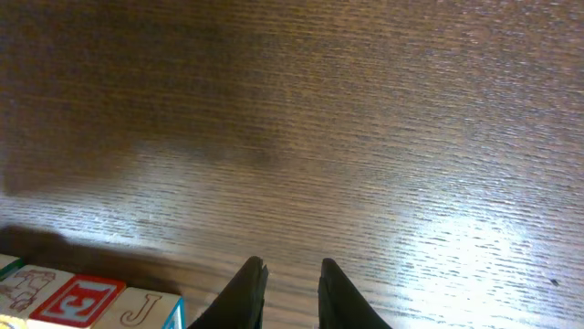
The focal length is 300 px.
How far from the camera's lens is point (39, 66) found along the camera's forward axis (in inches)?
4.89

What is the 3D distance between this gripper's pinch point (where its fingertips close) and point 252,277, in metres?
0.020

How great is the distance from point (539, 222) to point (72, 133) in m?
0.203

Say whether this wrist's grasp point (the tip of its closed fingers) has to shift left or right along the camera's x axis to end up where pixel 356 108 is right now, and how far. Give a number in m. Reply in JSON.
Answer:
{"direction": "right", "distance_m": 0.026}

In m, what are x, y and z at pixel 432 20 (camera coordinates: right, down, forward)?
(0.049, -0.049, 0.100)

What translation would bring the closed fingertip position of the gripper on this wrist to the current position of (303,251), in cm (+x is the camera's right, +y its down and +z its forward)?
(0.7, 0.6, 4.3)

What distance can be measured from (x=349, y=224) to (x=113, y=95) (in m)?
0.115

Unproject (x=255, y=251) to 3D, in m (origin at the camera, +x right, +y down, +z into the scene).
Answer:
(-0.016, 0.042, 0.141)

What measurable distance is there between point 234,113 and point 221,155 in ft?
0.064

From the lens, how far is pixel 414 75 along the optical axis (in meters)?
0.107

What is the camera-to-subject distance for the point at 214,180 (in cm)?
13.1

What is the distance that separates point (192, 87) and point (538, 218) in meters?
0.149

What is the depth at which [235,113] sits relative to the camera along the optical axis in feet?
0.394

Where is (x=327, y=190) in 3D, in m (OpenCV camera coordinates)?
(0.016, 0.011, 0.126)

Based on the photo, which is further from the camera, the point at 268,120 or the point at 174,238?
the point at 174,238

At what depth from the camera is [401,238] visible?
128 mm

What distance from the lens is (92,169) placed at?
13.8cm

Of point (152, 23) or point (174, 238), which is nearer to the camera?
point (152, 23)

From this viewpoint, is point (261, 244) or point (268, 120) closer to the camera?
point (268, 120)

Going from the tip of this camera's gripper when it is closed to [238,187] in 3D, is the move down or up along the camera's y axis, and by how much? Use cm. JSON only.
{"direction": "up", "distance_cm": 2.4}

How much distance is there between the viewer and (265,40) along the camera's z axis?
0.109 meters

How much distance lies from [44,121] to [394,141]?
153mm

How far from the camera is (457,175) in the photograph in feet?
0.382

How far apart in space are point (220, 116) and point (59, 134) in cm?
7.8

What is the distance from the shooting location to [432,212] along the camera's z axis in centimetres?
12.3
